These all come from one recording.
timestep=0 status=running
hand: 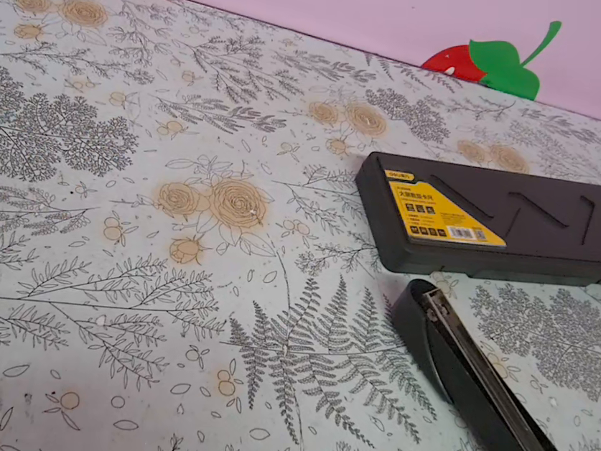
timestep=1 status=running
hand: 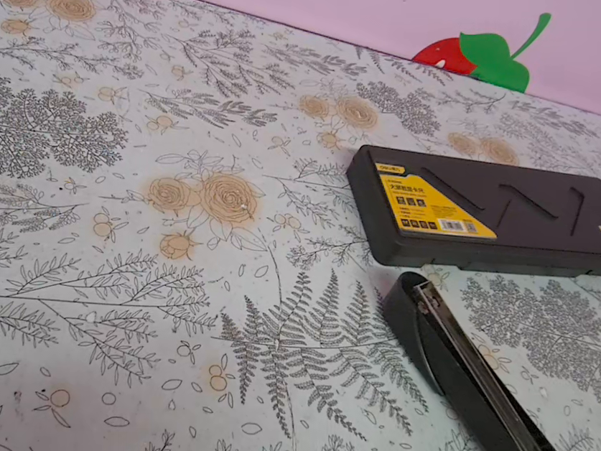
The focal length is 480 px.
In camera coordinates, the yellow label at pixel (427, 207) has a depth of 14.1 in.
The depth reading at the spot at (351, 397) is 10.8 in.
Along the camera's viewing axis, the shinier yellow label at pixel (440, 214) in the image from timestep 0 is 14.2 in out.
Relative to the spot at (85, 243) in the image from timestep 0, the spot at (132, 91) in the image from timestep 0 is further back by 3.6 in.
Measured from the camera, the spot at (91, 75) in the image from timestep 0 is 13.9 in away.
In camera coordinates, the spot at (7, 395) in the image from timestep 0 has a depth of 8.0 in.
